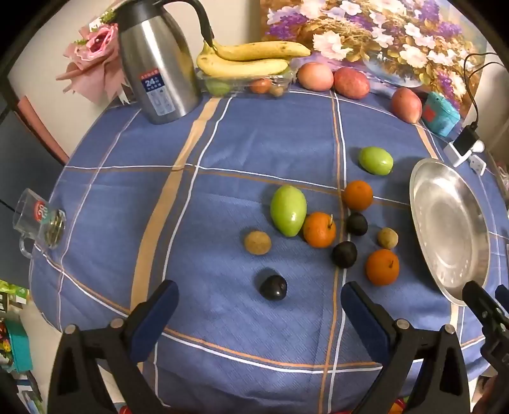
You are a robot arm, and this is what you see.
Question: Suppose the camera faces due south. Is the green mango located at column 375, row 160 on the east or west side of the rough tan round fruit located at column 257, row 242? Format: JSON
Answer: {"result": "west"}

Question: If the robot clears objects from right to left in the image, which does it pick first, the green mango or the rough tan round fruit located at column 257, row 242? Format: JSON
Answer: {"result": "the green mango"}

